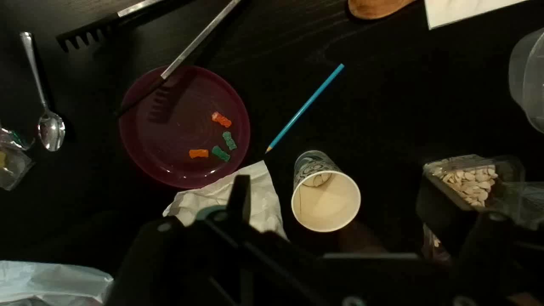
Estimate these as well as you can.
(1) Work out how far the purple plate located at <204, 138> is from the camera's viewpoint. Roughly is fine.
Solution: 47 centimeters.
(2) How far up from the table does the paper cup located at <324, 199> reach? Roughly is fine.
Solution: 11 centimeters.
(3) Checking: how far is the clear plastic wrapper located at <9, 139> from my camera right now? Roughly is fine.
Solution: 46 centimeters.
